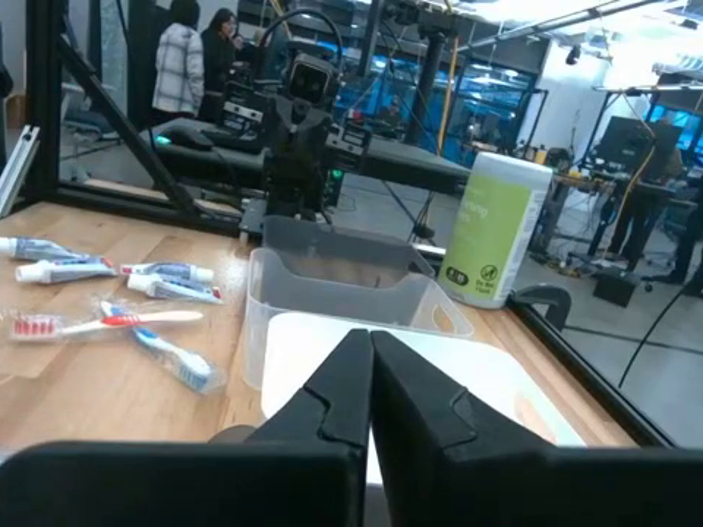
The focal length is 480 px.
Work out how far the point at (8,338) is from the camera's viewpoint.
0.36 m
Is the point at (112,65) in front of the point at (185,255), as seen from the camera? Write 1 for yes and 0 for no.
0
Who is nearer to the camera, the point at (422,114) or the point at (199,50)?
the point at (422,114)
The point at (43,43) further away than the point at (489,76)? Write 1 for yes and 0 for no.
0
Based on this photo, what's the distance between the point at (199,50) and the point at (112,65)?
1.04 m
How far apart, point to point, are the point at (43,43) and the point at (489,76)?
4.09 m
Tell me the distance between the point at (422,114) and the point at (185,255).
0.97 m
